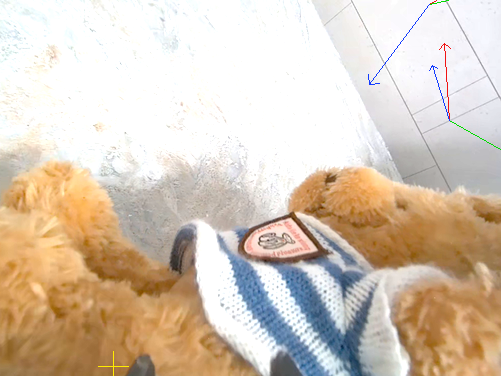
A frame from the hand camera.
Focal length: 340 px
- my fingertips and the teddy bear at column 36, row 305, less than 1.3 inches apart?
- No
